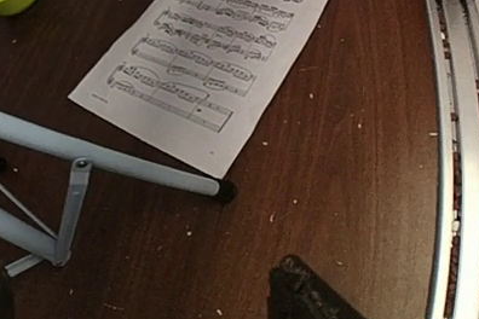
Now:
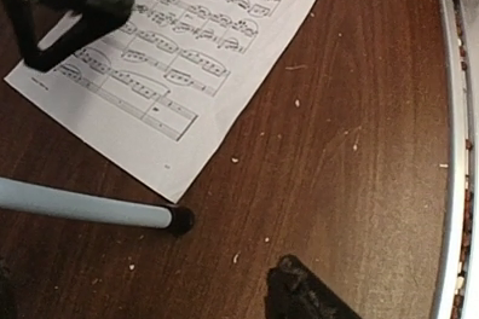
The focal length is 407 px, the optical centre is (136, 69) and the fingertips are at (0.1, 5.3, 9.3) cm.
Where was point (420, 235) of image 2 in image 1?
[418, 189]
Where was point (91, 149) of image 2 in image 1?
[148, 145]
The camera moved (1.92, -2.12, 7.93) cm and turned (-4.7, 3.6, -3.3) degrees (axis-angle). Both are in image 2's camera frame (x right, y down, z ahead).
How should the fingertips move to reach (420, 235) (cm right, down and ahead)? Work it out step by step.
Match in image 1: (418, 189)
Lens distortion: too large to triangulate
Estimated depth ≈ 20.3 cm
Right of the camera ≈ 18.3 cm
Down from the camera ≈ 10.7 cm
From the fingertips = (right, down, depth) - fingertips = (18.3, 10.7, 20.3) - (0.1, 5.3, 9.3) = (18.2, 5.4, 11.0) cm
Is that point where the fingertips would close? no
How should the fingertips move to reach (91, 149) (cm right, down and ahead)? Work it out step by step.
Match in image 1: (148, 145)
Lens distortion: small
With the camera's turn undone = (148, 145) rotated by (4.7, -3.6, 3.3) degrees = (119, 111)
Parallax in y = 111 - 149 = -38 px
Pixels from centre = 111 - 69 = 42 px
Depth = (focal length * move down - pixels from centre * move ahead) / parallax = (407 * (-2.12) - 42 * 7.93) / (-38) = (-862.84 - 333.06) / (-38) = -1195.9 / (-38) = 31.5 cm
Right of the camera = (x - centre x) * depth / focal length = (91 - 136) * 31.5 / 407 = -3.5 cm
Down from the camera = (y - centre y) * depth / focal length = (149 - 69) * 31.5 / 407 = 6.2 cm
From the fingertips = (right, down, depth) - fingertips = (-3.5, 6.2, 31.5) - (0.1, 5.3, 9.3) = (-3.6, 0.9, 22.2) cm
Is that point where the fingertips would close? no
